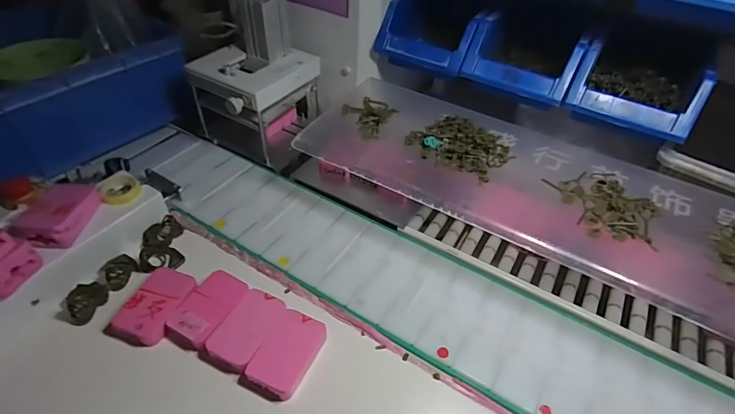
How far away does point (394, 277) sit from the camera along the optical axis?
438mm

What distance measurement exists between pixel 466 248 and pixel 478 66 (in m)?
0.22

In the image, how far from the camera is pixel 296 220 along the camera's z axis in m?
0.49

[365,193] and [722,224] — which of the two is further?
[365,193]

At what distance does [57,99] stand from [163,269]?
0.898 ft

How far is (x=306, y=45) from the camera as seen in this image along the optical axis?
58.0 centimetres

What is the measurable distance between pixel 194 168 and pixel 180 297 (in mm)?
207

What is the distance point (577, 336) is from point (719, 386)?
125 millimetres

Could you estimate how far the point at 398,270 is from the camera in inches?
17.50

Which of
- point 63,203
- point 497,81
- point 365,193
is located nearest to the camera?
point 63,203

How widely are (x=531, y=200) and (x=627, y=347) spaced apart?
189 millimetres

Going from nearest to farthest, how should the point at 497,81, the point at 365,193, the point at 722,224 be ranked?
the point at 722,224
the point at 497,81
the point at 365,193

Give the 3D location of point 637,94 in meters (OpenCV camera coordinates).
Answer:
(0.307, -0.127, 0.466)

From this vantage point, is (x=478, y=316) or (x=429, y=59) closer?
(x=478, y=316)

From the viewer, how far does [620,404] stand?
0.36 m

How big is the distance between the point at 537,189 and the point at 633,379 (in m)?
0.23

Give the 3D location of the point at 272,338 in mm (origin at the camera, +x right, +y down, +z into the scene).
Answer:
(-86, 120, 374)

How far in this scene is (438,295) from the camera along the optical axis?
1.397 ft

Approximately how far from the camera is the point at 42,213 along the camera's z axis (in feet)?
1.30

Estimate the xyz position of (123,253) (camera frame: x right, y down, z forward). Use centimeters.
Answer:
(-26.8, 5.1, 45.3)

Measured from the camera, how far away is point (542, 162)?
44.1 centimetres

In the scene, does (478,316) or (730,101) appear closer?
(478,316)

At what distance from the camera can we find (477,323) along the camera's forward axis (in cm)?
40.5
